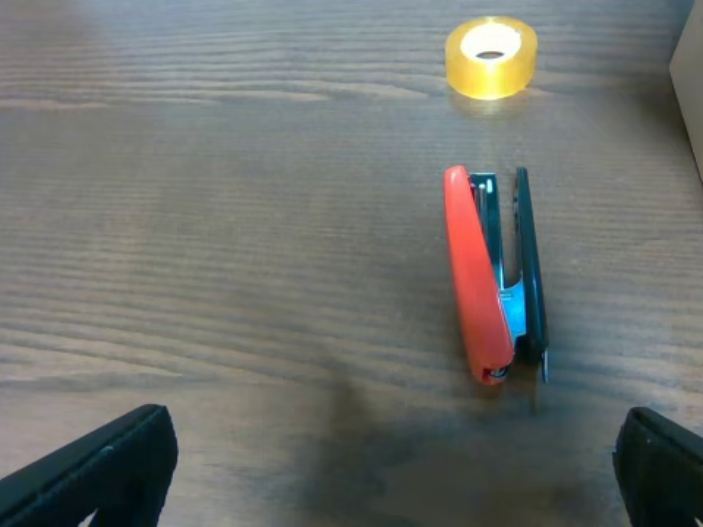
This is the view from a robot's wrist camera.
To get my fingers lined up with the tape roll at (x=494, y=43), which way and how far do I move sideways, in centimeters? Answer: 6.0 to the right
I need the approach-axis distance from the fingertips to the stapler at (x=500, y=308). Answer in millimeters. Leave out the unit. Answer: 85
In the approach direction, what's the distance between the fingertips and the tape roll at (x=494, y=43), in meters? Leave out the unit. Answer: 0.235
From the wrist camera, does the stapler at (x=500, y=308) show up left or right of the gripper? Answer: right
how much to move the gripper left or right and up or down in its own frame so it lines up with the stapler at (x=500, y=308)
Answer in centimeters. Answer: 4.2 to the right; 2.3 down
